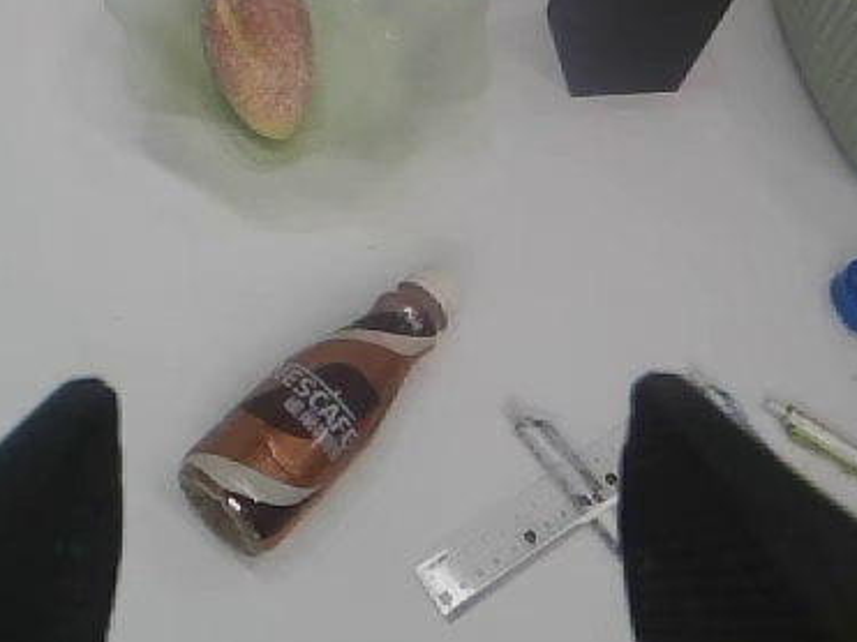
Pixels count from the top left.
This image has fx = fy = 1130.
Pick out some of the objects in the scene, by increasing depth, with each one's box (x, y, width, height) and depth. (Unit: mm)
brown bottle: [180, 270, 270, 284], 496 mm
white ruler: [416, 423, 210, 196], 544 mm

